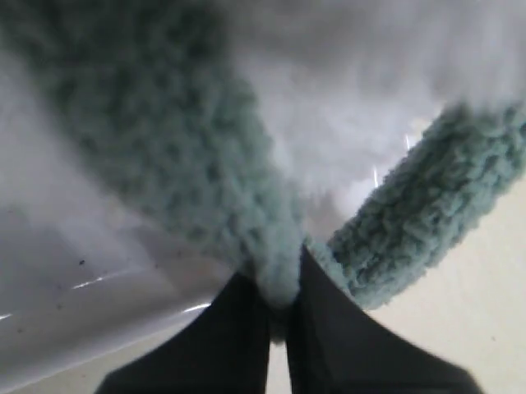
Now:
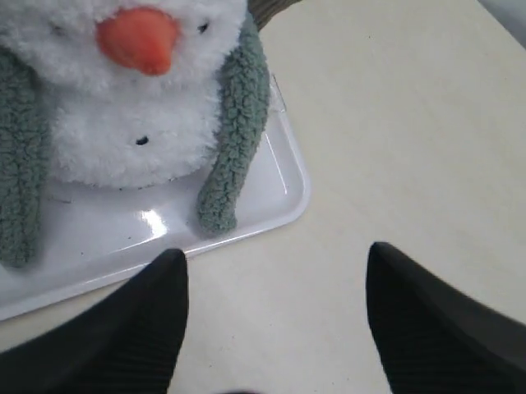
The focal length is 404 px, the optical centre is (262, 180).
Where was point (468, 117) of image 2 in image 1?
out of view
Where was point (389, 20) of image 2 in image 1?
out of view
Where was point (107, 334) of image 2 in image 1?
on the gripper
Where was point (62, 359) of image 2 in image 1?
on the gripper
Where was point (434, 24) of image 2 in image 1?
out of view
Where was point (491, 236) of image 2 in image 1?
out of view
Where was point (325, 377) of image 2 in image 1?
out of view
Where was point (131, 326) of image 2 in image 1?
on the gripper
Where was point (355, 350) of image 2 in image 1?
out of view
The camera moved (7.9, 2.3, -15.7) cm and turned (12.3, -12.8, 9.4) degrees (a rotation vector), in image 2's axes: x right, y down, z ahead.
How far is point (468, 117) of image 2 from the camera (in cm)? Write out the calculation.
In image 1: out of view, so can't triangulate
Depth by eye ≈ 42.1 cm
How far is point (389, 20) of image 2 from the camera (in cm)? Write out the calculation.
In image 1: out of view, so can't triangulate
Depth by eye ≈ 42.1 cm
